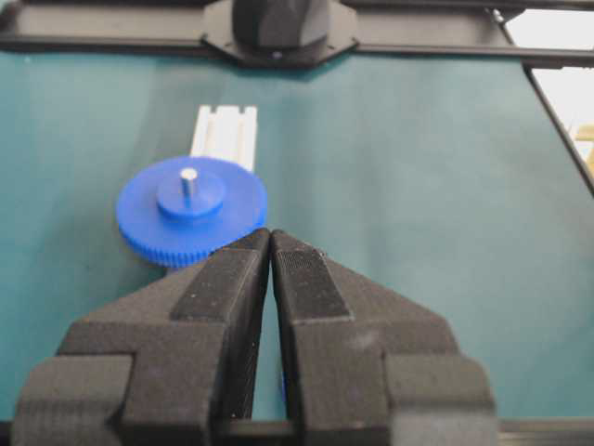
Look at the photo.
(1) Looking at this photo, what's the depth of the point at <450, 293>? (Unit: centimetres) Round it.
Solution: Approximately 46 centimetres.
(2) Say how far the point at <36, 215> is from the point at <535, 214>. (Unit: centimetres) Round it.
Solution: I'd say 45 centimetres.
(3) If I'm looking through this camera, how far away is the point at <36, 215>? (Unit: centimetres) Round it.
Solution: It's roughly 52 centimetres from the lens.
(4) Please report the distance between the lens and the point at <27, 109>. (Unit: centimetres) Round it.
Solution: Estimated at 65 centimetres.
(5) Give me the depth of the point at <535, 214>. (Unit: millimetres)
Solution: I'd estimate 542 millimetres.
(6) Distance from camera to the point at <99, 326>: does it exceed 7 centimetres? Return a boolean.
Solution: true
